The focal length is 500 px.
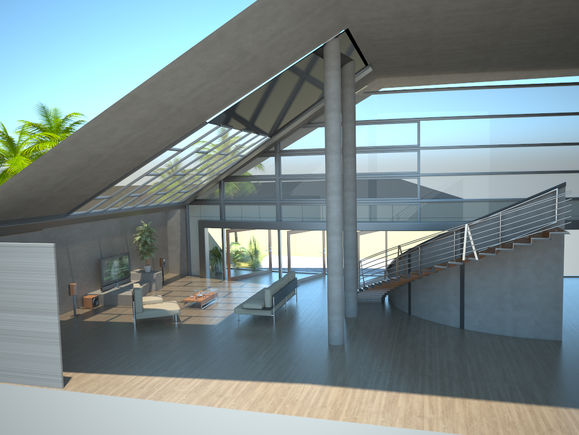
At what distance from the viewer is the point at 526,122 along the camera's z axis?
1644 centimetres

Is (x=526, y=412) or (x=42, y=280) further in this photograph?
(x=42, y=280)

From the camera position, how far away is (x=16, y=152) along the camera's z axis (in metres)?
19.1

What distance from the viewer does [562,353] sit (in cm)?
1074

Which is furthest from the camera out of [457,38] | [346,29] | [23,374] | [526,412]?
[457,38]

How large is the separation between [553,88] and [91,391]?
15.9m

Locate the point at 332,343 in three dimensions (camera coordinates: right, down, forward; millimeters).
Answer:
(991, 2920, 11637)

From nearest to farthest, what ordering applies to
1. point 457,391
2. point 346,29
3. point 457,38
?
point 457,391 → point 346,29 → point 457,38

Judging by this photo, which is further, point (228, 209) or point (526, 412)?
point (228, 209)

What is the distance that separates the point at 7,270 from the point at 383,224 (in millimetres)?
11449

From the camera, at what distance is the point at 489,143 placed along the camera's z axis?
16.6 metres

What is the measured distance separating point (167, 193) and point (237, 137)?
12.3 ft

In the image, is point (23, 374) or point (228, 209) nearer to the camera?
point (23, 374)

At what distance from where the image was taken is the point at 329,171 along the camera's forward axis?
11.3m

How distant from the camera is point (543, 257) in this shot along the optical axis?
11509mm

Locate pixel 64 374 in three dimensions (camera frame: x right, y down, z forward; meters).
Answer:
(-4.57, 3.19, 10.19)

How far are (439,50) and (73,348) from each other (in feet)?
38.6

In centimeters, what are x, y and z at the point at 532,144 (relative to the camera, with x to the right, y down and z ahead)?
(795, -238, 1641)

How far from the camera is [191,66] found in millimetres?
8811

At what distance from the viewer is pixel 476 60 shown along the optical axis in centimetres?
1447

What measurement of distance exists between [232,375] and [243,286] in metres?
8.06

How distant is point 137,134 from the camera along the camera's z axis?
10525 mm

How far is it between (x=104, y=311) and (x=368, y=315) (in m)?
7.82
